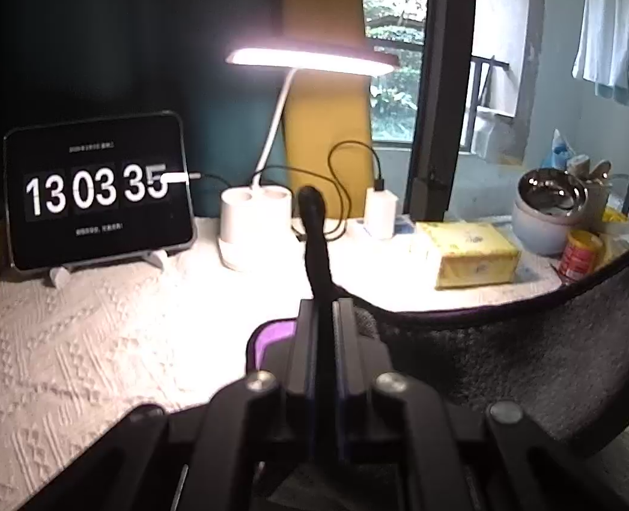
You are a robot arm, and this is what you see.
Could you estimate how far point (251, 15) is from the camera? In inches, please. Depth: 14.5 inches.
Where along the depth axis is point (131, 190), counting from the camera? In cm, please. The camera is 41.5 centimeters from point (131, 190).
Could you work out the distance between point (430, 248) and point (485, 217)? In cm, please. ~25.2 centimeters
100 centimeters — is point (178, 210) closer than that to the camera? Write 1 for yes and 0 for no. 1
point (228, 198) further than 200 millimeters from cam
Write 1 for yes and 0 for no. 1
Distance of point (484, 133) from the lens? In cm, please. Roughly 211.4 centimeters from the viewpoint.
